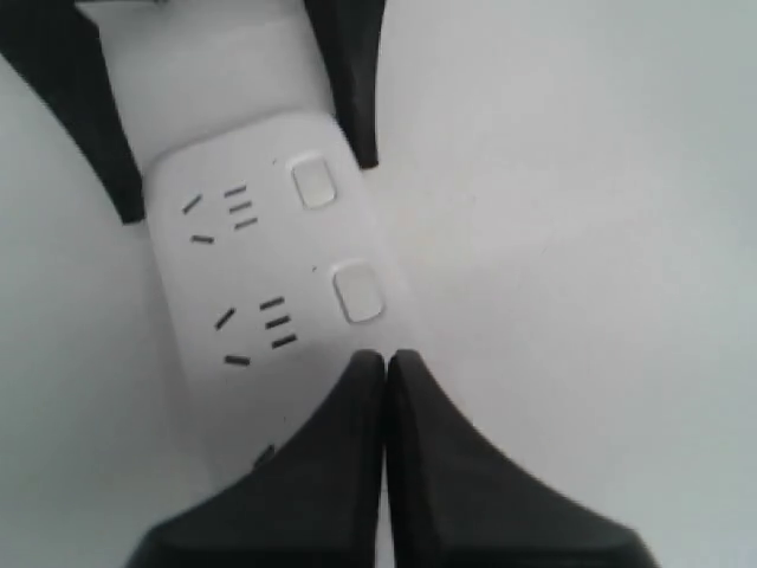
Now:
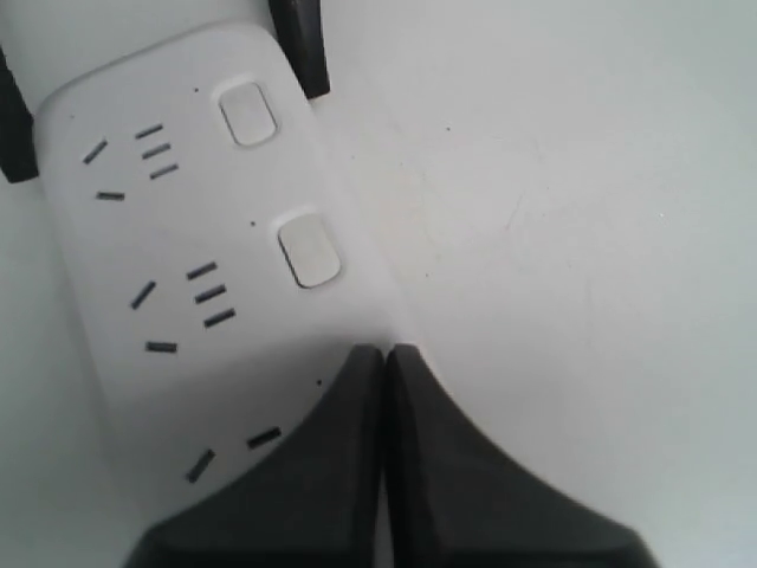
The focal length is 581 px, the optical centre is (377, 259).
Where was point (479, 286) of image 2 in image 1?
[496, 380]
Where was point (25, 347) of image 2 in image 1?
[159, 394]
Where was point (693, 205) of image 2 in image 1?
[658, 334]
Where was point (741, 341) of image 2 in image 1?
[688, 440]
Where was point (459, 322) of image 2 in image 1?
[479, 406]
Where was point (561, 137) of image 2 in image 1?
[562, 275]
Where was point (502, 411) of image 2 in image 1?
hidden
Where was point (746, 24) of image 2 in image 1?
[706, 203]
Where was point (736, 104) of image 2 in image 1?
[694, 262]
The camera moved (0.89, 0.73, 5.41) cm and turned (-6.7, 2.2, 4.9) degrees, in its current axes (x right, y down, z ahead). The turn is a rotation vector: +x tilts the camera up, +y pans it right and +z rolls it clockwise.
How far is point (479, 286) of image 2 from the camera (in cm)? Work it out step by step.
In image 1: (496, 380)
Lens distortion: small
Corrected for the turn = (496, 380) rotated by (6.7, -2.2, -4.9) degrees = (478, 301)
Disparity in y = 301 - 286 = 15 px
Pixels from centre = 301 - 259 = 42 px
Depth = (focal length · move down - pixels from centre · move ahead) / disparity = (581 · 0.73 - 42 · 5.41) / 15 = (424.13 - 227.22) / 15 = 196.91 / 15 = 13.1 cm
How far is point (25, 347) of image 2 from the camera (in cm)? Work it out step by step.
In image 1: (159, 394)
Lens distortion: small
Corrected for the turn = (159, 394) rotated by (6.7, -2.2, -4.9) degrees = (148, 344)
Disparity in x = 148 - 25 = 123 px
Pixels from centre = 148 - 377 = -229 px
Depth = (focal length · move right - pixels from centre · move ahead) / disparity = (581 · 0.89 - (-229) · 5.41) / 123 = (517.09 - (-1238.89)) / 123 = 1755.98 / 123 = 14.3 cm
